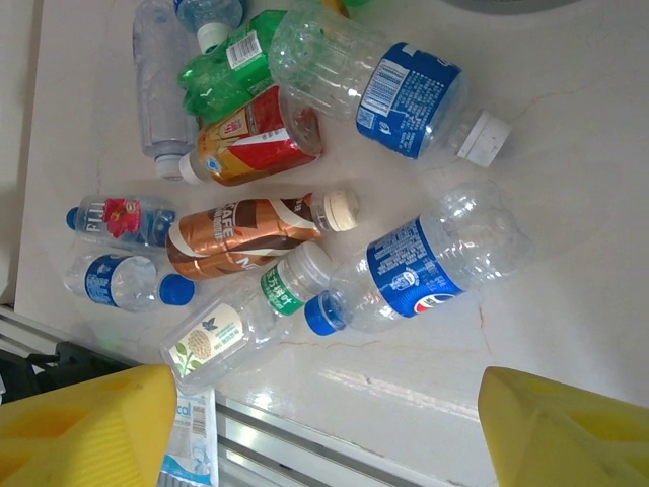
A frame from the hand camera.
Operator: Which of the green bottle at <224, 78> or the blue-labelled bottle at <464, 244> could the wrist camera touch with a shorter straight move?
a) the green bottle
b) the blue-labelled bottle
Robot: b)
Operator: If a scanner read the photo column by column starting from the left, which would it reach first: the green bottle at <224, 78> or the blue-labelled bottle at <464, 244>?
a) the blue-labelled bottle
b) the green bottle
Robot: b)
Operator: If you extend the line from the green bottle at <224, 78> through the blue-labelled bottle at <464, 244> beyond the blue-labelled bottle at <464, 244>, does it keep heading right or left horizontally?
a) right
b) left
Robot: a)
